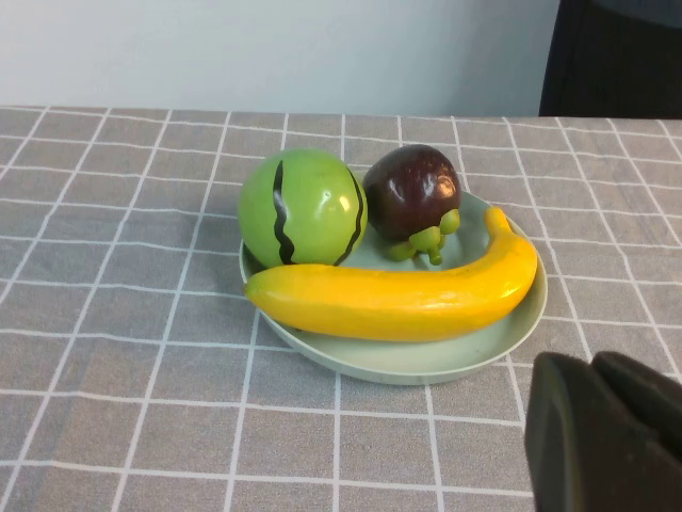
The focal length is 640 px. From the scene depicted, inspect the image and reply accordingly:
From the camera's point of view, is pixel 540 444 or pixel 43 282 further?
pixel 43 282

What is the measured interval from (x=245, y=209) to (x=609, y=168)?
32.3 cm

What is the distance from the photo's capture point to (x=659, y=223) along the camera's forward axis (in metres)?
0.476

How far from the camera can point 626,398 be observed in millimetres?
94

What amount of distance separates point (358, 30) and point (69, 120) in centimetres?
39.2

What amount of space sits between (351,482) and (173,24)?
608 mm

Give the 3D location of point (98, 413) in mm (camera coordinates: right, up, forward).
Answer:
(-118, -71, 322)

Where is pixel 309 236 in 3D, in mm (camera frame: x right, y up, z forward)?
(-15, 18, 346)

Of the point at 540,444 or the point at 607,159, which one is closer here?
the point at 540,444

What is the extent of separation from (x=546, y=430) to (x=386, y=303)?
23.3 centimetres

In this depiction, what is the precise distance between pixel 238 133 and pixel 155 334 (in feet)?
0.698

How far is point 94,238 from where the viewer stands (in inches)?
16.26

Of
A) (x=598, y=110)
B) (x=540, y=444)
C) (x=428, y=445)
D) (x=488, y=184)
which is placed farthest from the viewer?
(x=598, y=110)

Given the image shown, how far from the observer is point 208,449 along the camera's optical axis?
313 mm

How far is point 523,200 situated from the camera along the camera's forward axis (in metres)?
0.482

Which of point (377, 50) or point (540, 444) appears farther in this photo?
point (377, 50)

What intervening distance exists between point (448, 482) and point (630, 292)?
191 mm

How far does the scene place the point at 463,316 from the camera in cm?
34.2

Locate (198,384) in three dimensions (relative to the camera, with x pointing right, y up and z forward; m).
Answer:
(-0.072, -0.060, 0.339)

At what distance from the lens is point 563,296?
0.409m

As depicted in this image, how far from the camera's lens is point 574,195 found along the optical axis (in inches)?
19.41

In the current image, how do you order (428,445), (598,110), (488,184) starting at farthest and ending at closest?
(598,110)
(488,184)
(428,445)

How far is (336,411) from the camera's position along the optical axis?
0.334 meters
